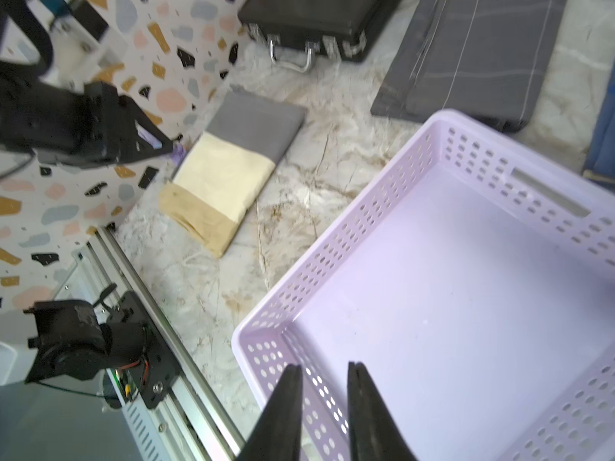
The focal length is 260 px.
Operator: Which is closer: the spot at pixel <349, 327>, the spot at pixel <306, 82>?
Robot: The spot at pixel <349, 327>.
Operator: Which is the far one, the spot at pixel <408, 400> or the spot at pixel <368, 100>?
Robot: The spot at pixel <368, 100>.
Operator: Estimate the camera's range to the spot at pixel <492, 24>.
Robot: Roughly 341 mm.
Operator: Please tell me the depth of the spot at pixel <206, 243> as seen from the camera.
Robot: Roughly 466 mm.
